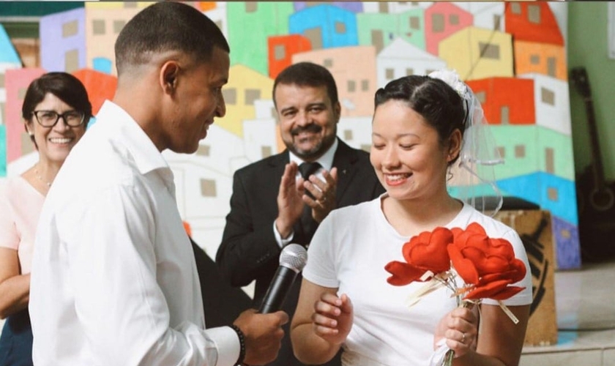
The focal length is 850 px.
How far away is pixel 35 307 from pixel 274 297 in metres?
0.50

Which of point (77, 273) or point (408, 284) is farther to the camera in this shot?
point (408, 284)

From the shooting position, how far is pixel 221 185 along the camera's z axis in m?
5.53

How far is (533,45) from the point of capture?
6184mm

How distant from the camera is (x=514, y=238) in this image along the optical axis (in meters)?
2.00

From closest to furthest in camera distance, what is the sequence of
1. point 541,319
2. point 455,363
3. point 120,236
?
point 120,236, point 455,363, point 541,319

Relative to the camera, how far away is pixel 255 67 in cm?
565

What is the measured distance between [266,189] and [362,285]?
1.05 meters

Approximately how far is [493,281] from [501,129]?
4666mm

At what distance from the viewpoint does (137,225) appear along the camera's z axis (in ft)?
4.62

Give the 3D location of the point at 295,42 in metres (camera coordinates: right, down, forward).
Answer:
(-0.08, -0.95, 5.70)

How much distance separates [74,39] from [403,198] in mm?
3890

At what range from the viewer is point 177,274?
4.92 feet

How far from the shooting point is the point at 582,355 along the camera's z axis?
12.9ft

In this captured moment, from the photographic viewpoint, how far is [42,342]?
153cm

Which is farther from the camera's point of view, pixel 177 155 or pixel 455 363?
pixel 177 155

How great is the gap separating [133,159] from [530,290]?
99cm

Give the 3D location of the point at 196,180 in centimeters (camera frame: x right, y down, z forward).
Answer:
(-72, -2, 550)

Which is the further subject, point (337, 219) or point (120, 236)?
point (337, 219)

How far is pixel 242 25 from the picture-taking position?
5.66m

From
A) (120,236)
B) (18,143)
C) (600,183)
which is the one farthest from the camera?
(600,183)

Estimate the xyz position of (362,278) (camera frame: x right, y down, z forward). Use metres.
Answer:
(0.13, 0.23, 2.07)

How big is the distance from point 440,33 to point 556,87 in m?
0.97
